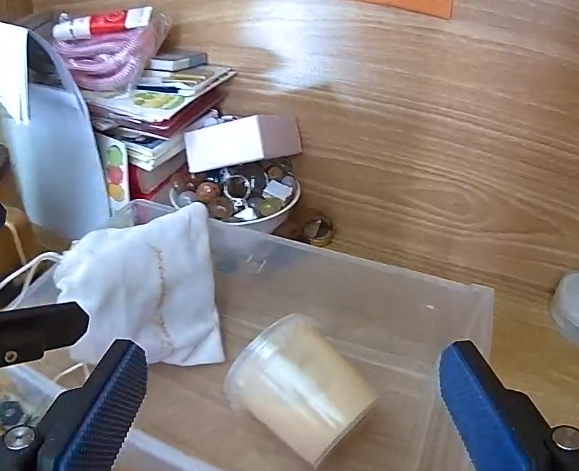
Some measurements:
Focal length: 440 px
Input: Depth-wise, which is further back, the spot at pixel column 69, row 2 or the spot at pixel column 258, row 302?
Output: the spot at pixel column 69, row 2
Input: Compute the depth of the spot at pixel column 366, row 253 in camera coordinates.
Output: 41.2 centimeters
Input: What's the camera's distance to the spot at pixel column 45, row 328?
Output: 14.1 centimeters
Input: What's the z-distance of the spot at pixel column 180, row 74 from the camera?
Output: 34.6 centimeters
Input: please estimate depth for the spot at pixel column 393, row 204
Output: 38.4 centimeters
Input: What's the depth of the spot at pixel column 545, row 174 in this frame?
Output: 31.2 centimeters
